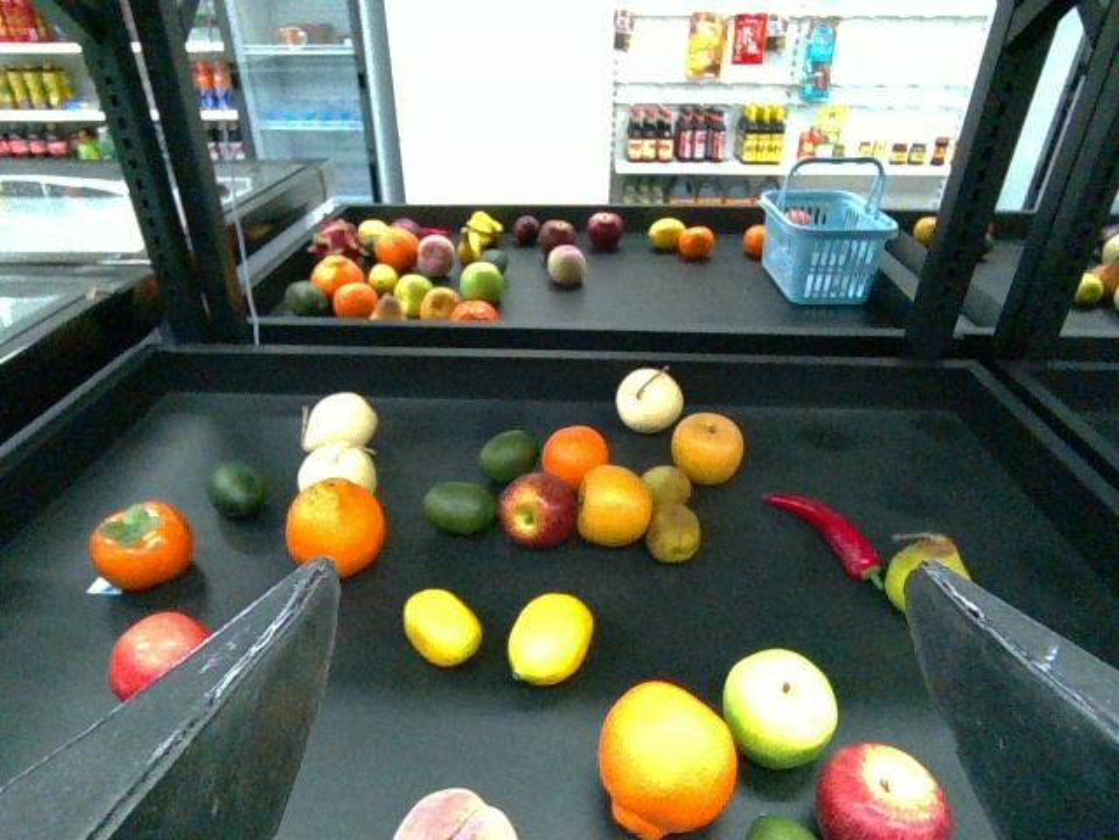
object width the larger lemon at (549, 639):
67 millimeters
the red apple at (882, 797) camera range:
442 millimeters
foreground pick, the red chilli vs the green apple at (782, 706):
The green apple
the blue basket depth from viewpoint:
1299 millimeters
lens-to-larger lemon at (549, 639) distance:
578 millimeters
